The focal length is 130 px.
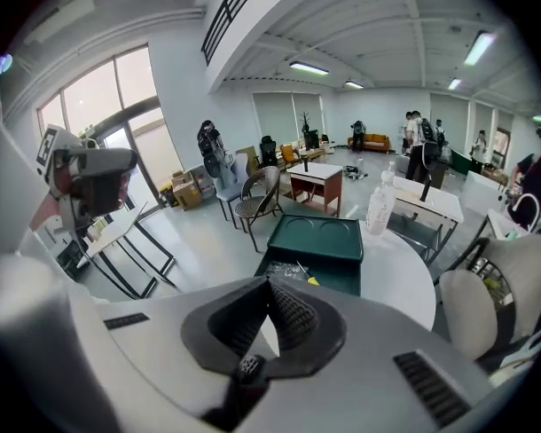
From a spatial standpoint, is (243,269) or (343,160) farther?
(343,160)

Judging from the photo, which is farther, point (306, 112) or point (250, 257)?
point (306, 112)

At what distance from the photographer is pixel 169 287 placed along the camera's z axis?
1.155 metres

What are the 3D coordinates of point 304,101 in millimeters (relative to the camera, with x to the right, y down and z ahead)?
(1246, -4182, 3881)

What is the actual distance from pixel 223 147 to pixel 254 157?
1.513 m

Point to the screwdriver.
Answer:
[306,277]

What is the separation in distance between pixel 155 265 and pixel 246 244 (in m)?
1.313

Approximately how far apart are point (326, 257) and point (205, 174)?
327.4cm

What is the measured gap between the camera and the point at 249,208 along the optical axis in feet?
4.317

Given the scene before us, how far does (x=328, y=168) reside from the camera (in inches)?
59.85

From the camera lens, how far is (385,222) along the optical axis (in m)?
0.288

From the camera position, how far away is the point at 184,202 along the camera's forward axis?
8.685 ft

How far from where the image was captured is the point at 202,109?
2529 mm

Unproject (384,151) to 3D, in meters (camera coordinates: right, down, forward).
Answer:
(4.327, -2.445, 3.844)

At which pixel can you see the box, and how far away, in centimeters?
(315, 237), 35.6 centimeters

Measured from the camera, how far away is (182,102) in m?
2.198

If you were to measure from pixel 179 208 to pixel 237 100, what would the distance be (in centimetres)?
319.6

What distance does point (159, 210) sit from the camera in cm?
305.1

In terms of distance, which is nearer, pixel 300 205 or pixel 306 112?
pixel 300 205
